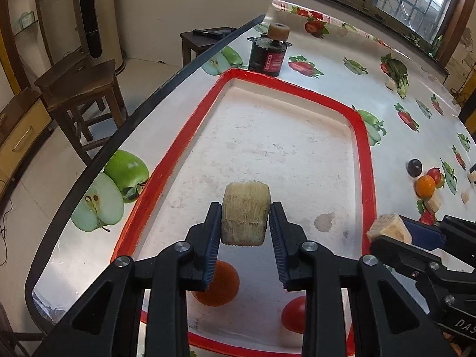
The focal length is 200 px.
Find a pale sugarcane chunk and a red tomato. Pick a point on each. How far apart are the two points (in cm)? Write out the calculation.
Pale sugarcane chunk: at (247, 202), depth ≈ 11.1 cm
Red tomato: at (294, 313), depth ≈ 11.0 cm
Difference in the image plane ≈ 9.4 cm
Depth difference = 11.1 − 11.0 = 0.1 cm
Straight-line distance = √(difference in the image plane² + depth difference²) = √(9.4² + 0.1²) = 9.4 cm
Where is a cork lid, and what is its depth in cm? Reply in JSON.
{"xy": [278, 31], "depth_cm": 26.3}
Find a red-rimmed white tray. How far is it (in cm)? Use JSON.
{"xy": [276, 132], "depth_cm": 24.3}
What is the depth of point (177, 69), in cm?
160.8
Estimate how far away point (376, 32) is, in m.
0.915
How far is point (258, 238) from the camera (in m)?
0.108
